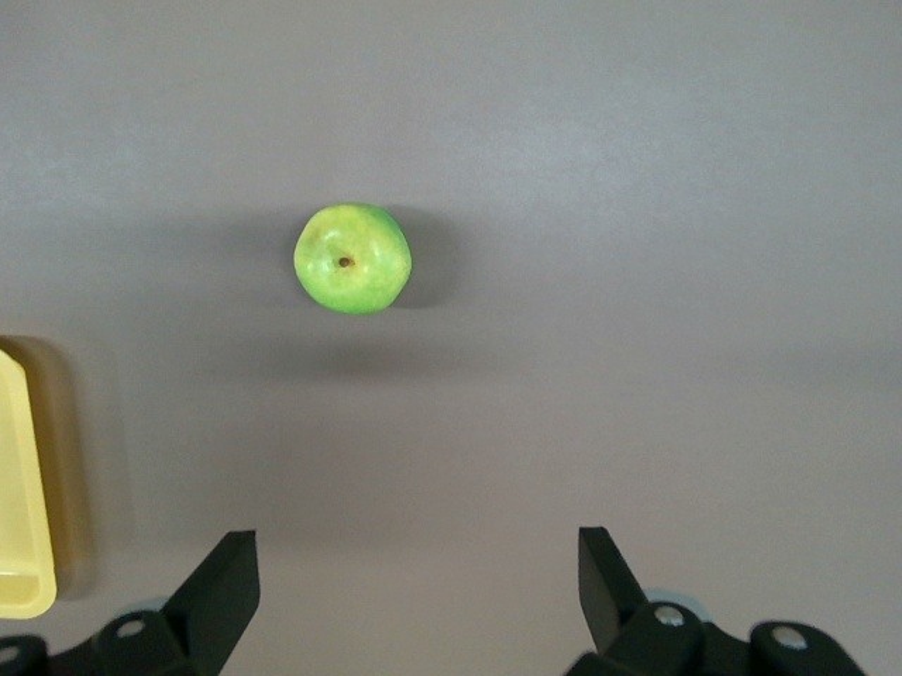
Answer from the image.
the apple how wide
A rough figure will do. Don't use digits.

Seventy-nine millimetres

